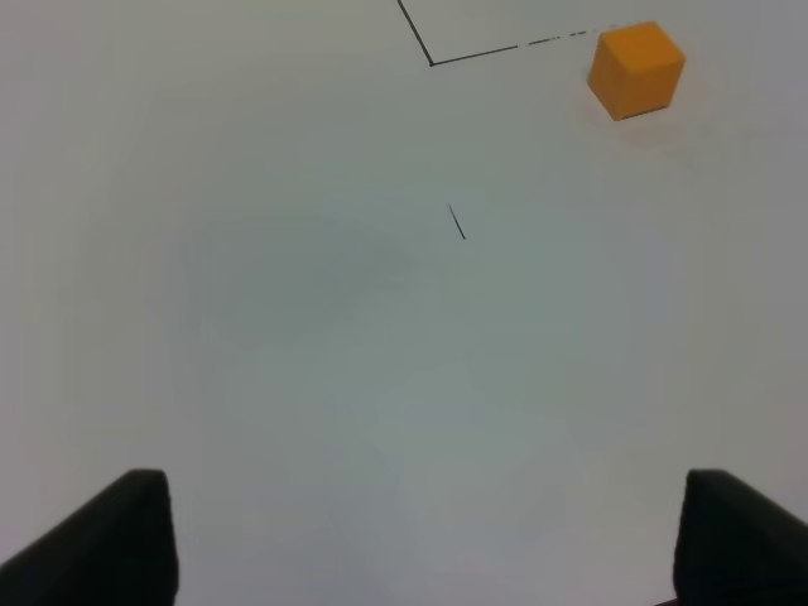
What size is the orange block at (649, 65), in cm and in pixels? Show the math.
Actual size ≈ 6.2 cm
Opposite edges: (588, 82), (684, 56)
Size in the image = √((684 − 588)² + (82 − 56)²) = 99 px
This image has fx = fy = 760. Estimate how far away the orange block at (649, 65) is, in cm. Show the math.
Distance from the camera = focal length × actual size / size in the image = 760 × 6.2 / 99 = 47.6 cm
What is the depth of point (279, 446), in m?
0.348
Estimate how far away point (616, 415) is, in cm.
35.6
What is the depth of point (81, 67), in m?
0.512
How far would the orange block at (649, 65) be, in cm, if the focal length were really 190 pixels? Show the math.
Distance from the camera = focal length × actual size / size in the image = 190 × 6.2 / 99 = 11.9 cm
